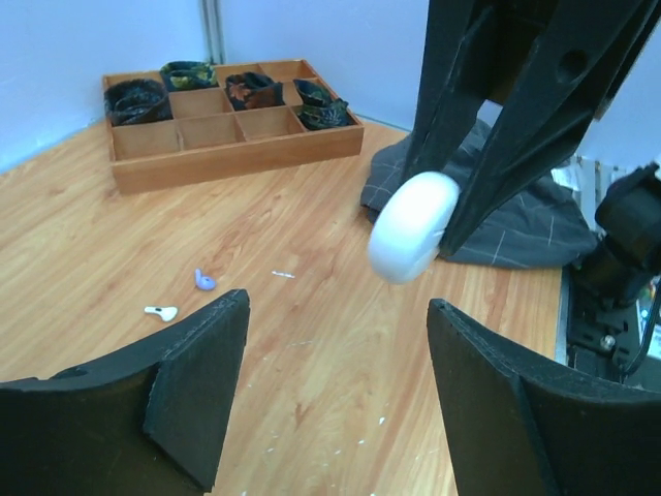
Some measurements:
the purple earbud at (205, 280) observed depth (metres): 0.42
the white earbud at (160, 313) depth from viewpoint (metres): 0.39
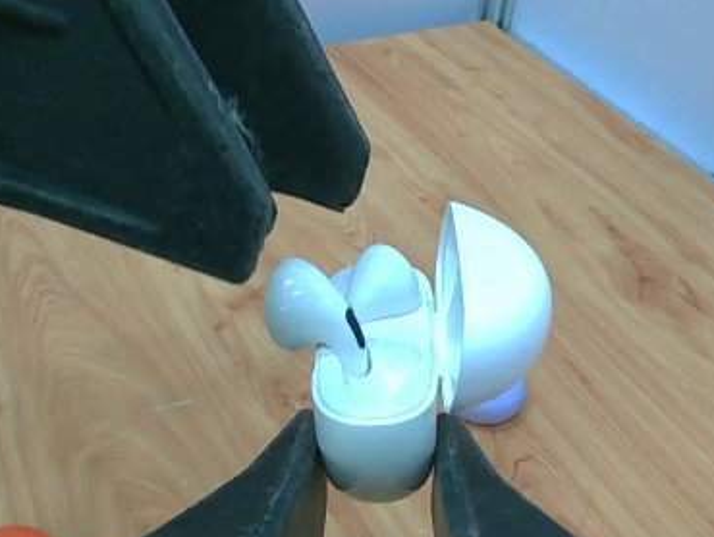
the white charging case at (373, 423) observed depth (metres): 0.11
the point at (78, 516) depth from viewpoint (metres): 0.37
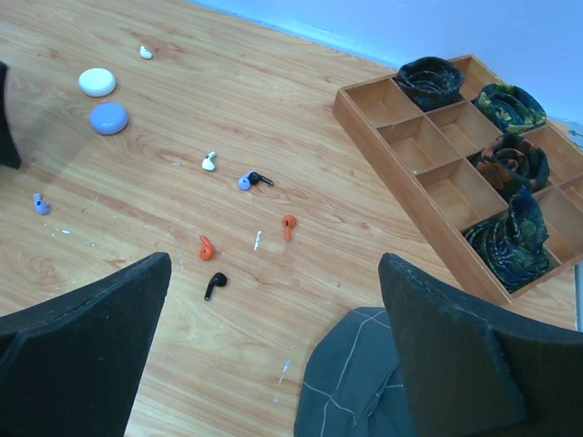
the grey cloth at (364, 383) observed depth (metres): 0.30
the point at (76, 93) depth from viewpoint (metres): 0.52
